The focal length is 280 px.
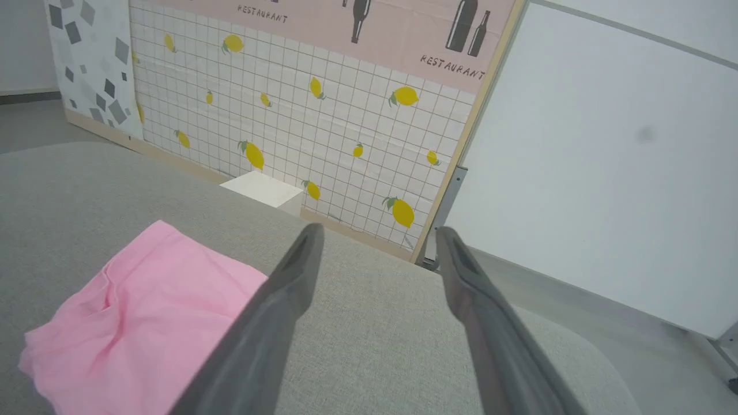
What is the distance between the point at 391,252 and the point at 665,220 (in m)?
0.896

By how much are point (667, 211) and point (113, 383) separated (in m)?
1.326

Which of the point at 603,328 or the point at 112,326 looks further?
the point at 603,328

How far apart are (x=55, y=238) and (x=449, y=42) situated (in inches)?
33.20

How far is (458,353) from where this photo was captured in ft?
1.053

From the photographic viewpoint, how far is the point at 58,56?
46.14 inches

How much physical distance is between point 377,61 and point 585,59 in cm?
59.6

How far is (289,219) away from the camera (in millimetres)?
481

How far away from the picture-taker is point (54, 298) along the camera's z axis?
0.256 m

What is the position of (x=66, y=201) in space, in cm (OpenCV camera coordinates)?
(-41.8, -0.7, 37.2)

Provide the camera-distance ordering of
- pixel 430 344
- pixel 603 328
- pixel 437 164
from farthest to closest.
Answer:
pixel 603 328, pixel 437 164, pixel 430 344

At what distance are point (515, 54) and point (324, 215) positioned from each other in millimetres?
807

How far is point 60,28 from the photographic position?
1104 millimetres

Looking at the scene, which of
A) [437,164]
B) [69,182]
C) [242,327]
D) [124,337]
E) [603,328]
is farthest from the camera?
[603,328]

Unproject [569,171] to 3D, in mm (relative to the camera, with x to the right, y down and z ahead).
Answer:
(653, -114, 912)

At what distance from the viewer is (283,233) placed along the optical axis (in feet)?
1.441

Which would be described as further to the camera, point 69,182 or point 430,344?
point 69,182

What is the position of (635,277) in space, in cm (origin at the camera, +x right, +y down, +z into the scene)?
(94.8, 25.4, 97.6)

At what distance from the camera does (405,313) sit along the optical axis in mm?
357

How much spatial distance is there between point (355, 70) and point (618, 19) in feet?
2.399

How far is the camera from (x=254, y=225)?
0.435 metres

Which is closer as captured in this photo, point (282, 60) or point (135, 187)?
point (135, 187)

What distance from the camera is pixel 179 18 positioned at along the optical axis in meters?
0.924
